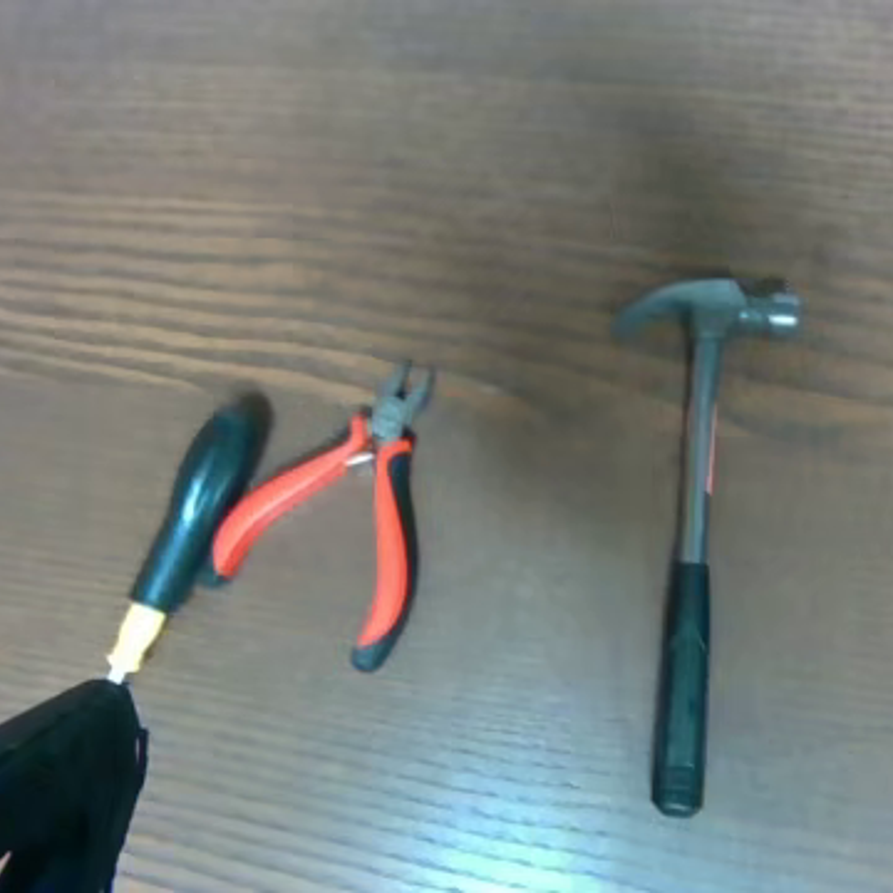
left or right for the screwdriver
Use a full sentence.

To line up with the screwdriver, the gripper must shift left.

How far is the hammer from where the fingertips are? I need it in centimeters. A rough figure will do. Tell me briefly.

Straight-line range from the fingertips to the hammer: 22 cm.

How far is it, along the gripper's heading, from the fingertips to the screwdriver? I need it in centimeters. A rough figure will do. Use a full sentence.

Measured along the approach axis, the fingertips are short of the screwdriver by 19 cm.

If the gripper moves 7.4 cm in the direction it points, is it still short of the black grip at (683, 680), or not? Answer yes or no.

yes

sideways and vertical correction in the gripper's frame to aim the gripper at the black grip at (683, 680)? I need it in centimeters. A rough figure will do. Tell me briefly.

Shift 5 cm right and 11 cm down.

